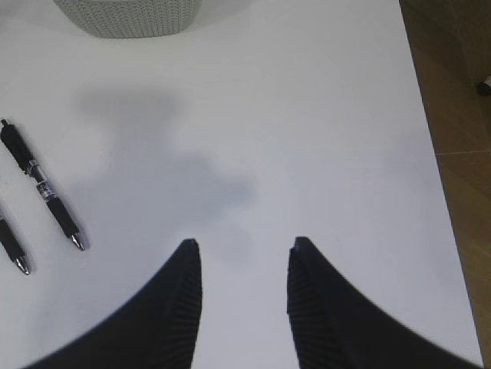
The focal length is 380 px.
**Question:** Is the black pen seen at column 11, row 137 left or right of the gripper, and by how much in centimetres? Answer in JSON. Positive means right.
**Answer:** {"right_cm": -21.1}

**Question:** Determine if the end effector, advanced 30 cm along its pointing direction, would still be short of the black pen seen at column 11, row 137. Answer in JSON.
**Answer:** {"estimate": false}

